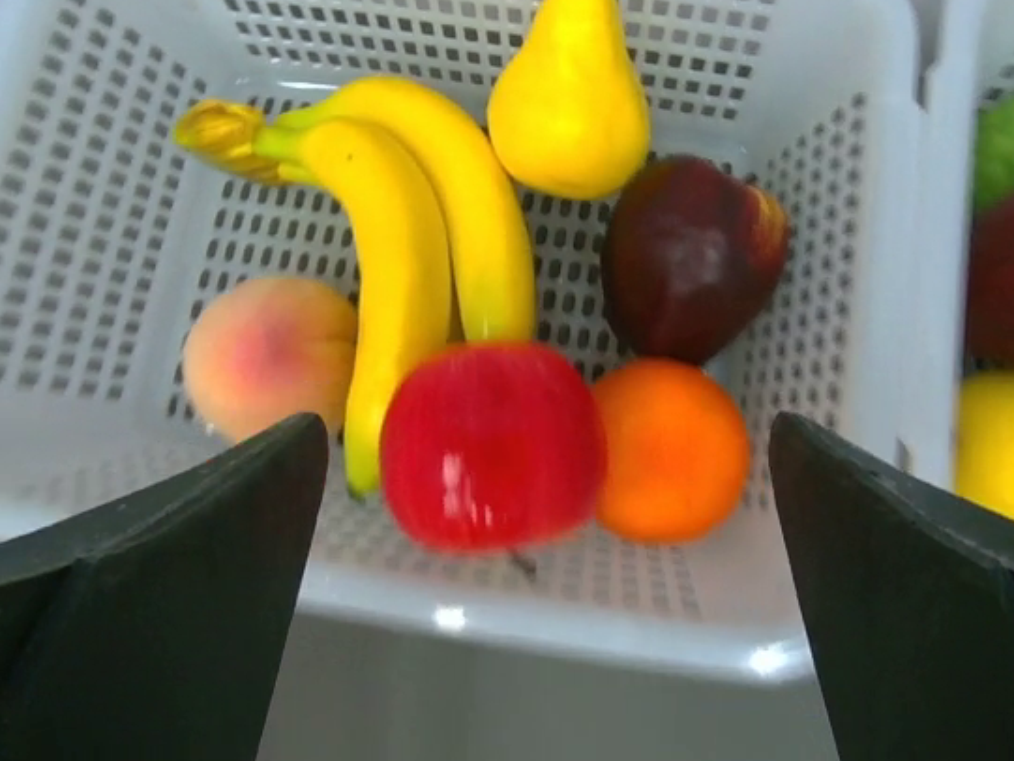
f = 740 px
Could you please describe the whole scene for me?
A white perforated basket holds a variety of fruit, including two joined bananas, a yellow pear, a peach-coloured fruit, a dark red fruit, a bright red fruit and an orange one. Two dark gripper fingers reach in from the lower corners. Part of another white container with more colourful items shows at the right edge.
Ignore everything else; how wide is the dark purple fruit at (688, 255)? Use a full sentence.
To fit around the dark purple fruit at (688, 255), the fingers should spread 7.3 centimeters.
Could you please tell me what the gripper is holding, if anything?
Nothing; it appears empty.
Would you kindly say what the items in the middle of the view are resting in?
A white perforated plastic basket.
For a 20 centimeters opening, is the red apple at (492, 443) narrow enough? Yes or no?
yes
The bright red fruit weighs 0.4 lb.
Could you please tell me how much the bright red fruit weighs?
0.4 lb
